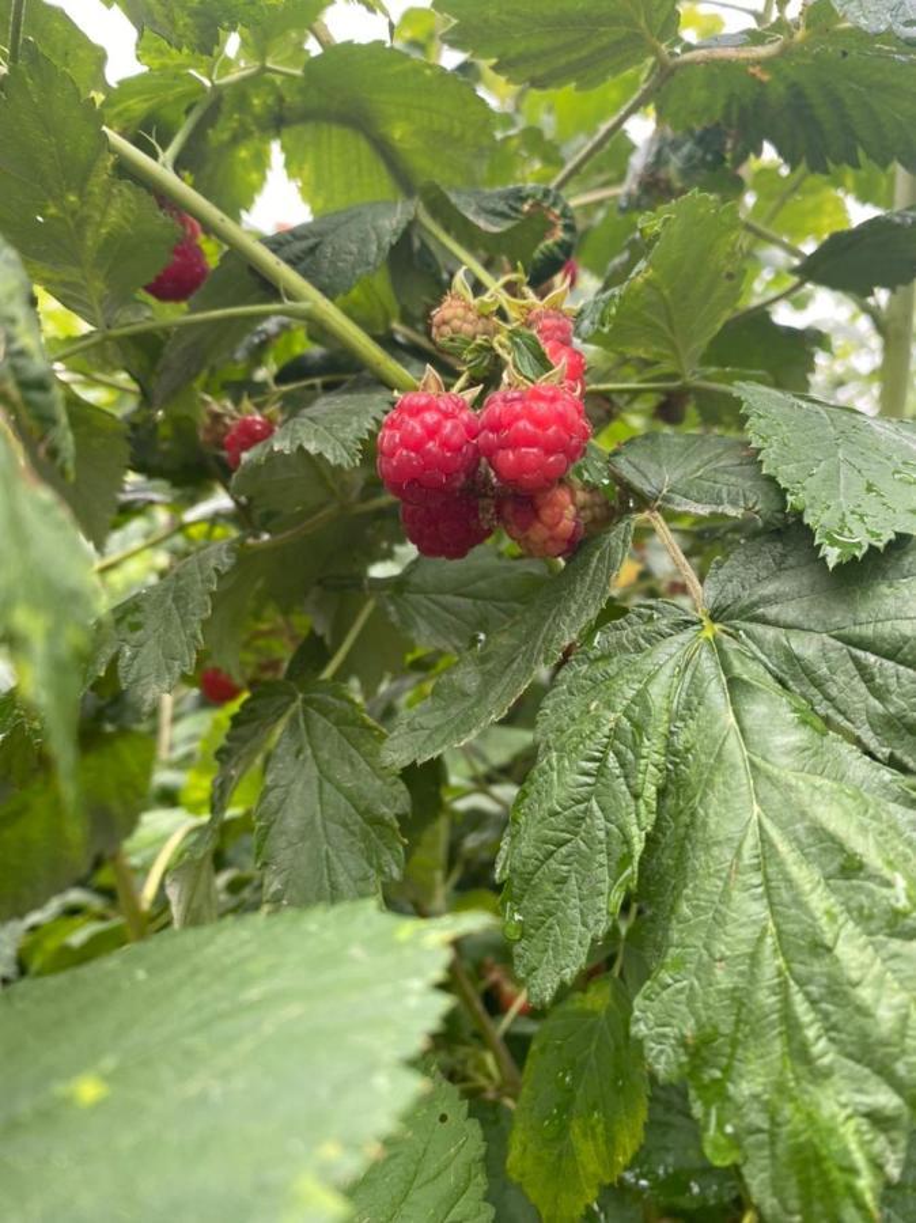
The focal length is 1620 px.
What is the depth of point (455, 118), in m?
0.367
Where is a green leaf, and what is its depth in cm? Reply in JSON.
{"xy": [511, 655], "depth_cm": 29.5}
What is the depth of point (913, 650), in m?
0.268
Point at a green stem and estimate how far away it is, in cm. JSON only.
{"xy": [264, 264], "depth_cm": 32.6}
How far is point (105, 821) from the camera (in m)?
0.427
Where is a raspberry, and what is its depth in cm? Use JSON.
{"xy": [533, 435], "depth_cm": 28.6}
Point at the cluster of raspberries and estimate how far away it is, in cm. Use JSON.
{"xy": [508, 451], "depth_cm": 28.8}
